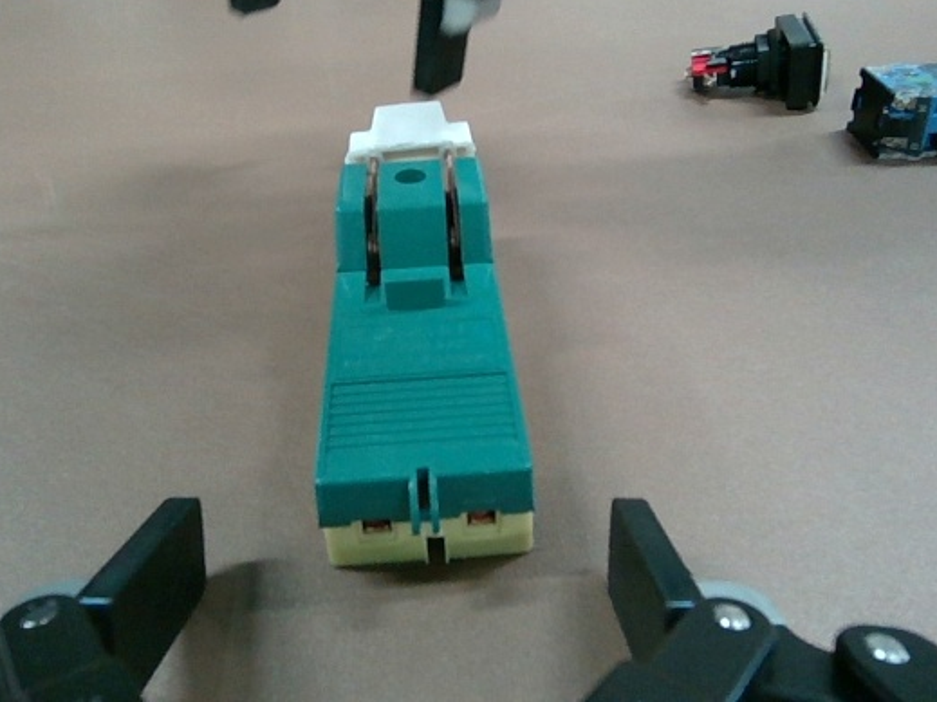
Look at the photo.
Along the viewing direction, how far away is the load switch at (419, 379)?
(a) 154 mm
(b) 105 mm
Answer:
a
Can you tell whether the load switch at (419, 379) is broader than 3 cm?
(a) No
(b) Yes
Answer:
b
